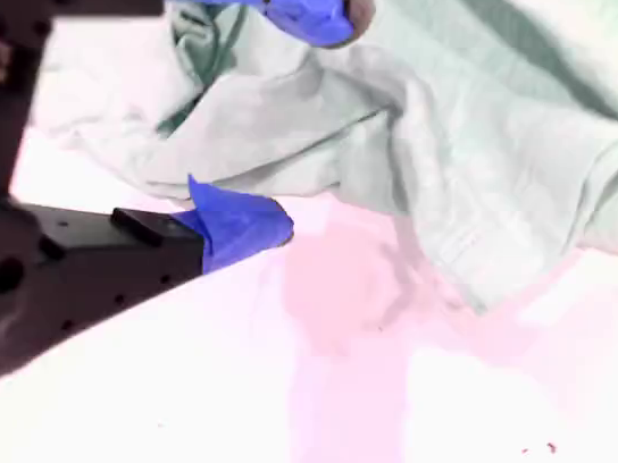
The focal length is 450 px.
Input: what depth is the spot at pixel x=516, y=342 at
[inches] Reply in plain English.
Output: The depth is 5.4 inches.
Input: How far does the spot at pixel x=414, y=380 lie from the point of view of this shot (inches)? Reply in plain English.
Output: 6.3 inches, roughly.
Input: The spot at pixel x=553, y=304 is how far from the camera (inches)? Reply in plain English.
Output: It's about 5.1 inches away.
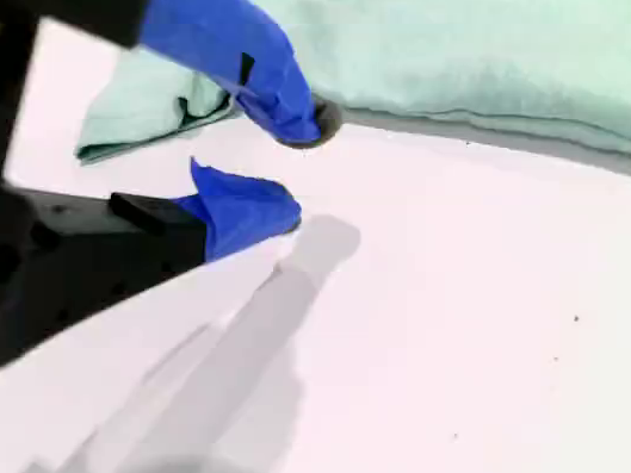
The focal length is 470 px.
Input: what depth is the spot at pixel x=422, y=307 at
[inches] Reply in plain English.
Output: The depth is 4.8 inches.
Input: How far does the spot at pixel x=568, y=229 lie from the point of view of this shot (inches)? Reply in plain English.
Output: 4.7 inches, roughly.
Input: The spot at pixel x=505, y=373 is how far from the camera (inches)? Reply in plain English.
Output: It's about 4.2 inches away.
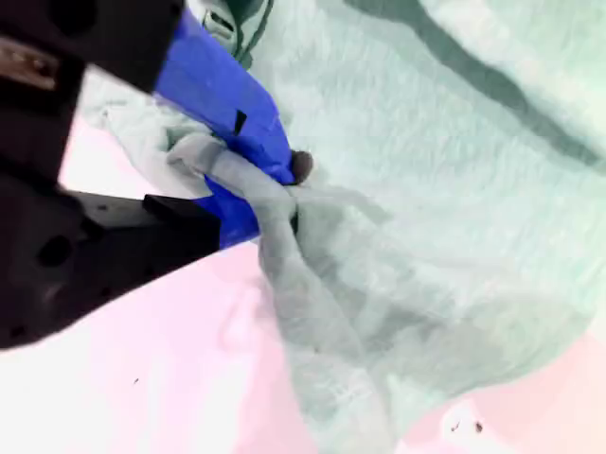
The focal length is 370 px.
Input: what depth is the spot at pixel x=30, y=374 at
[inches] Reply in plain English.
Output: The depth is 10.5 inches.
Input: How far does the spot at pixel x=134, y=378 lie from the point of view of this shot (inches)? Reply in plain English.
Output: 8.7 inches, roughly.
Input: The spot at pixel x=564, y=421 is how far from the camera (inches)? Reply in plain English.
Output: It's about 4.3 inches away.
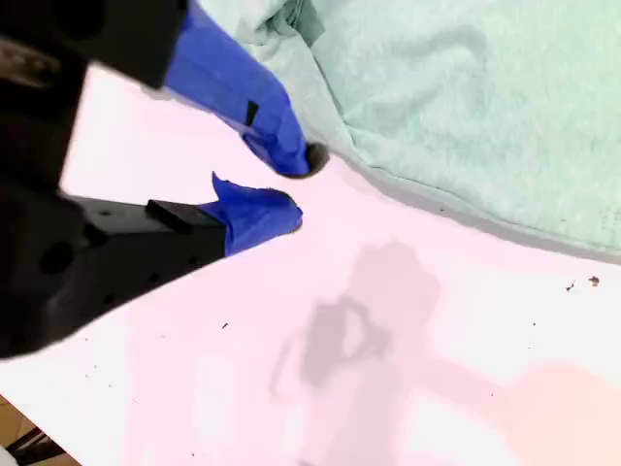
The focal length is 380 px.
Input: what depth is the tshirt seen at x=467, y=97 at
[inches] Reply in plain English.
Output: The depth is 5.7 inches.
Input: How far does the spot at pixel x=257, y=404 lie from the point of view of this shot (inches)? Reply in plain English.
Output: 8.3 inches, roughly.
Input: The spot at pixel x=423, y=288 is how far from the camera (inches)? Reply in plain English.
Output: It's about 6.6 inches away.
